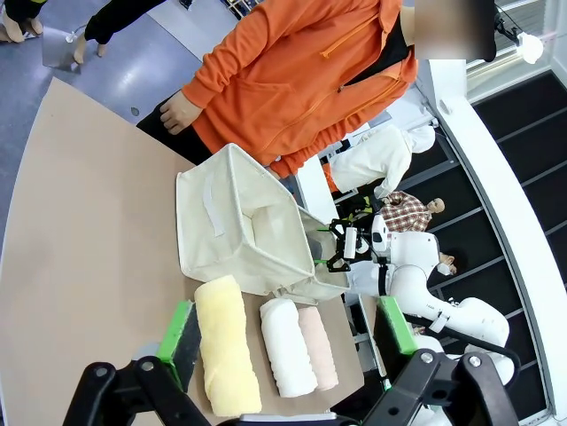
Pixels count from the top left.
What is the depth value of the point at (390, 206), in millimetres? around 3343 mm
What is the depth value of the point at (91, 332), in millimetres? around 323 mm
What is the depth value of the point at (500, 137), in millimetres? around 3570 mm
